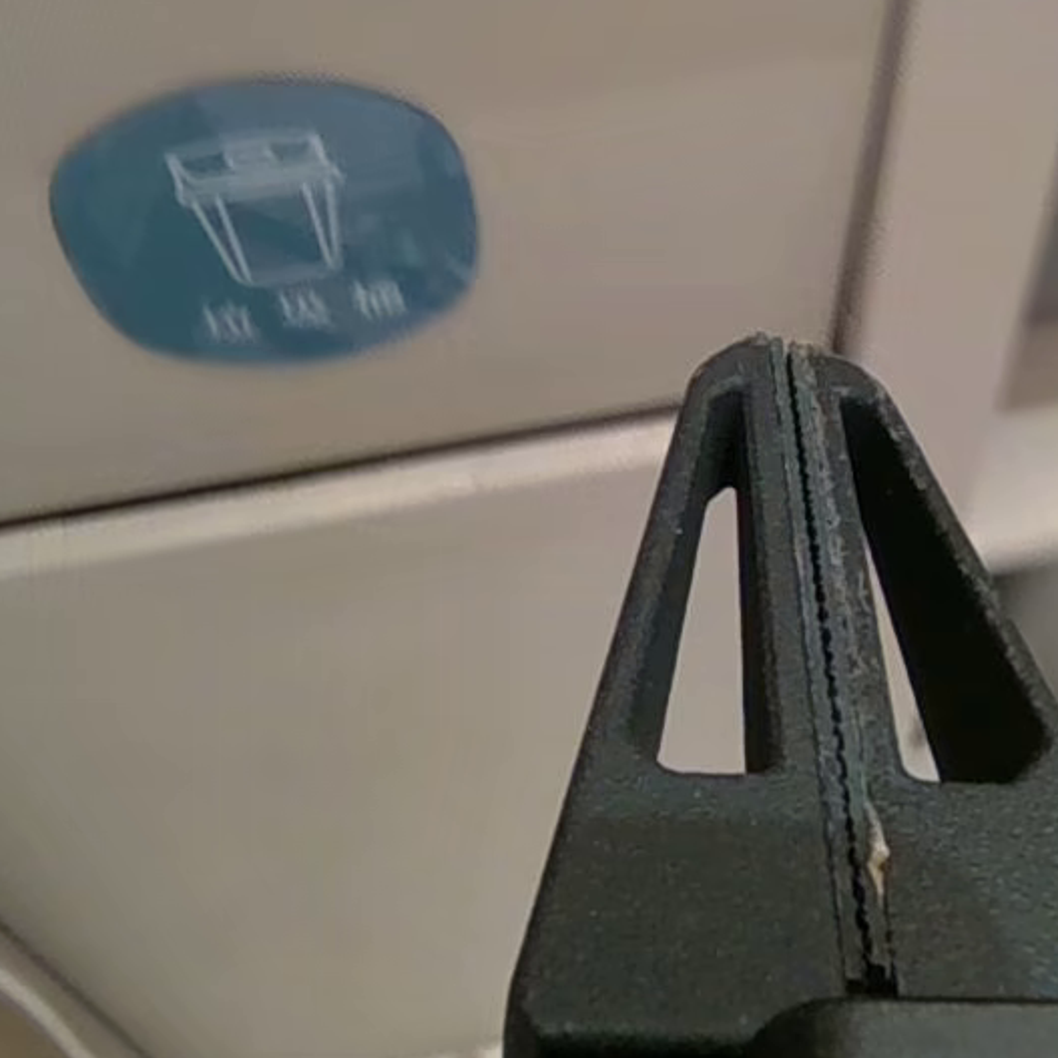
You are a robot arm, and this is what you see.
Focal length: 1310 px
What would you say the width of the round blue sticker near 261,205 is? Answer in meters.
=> 0.101 meters.
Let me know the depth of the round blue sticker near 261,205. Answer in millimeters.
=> 319 millimeters.
